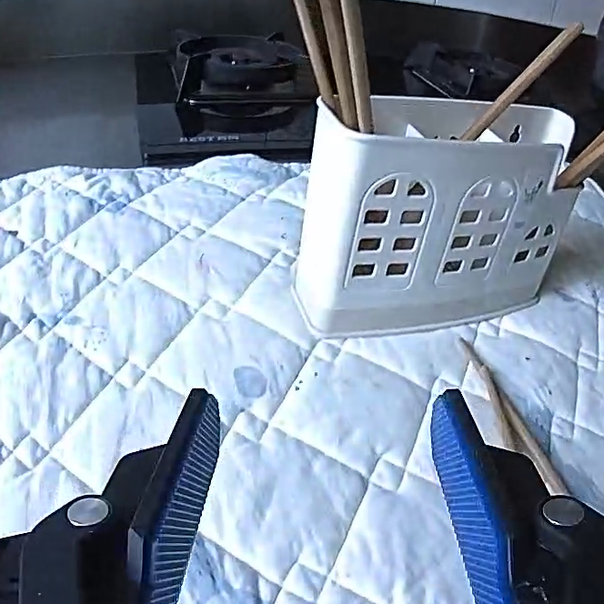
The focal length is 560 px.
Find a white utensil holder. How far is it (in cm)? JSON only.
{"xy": [427, 228], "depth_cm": 33.3}
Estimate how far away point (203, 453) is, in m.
0.10
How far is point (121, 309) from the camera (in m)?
0.36
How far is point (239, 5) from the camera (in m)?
0.94
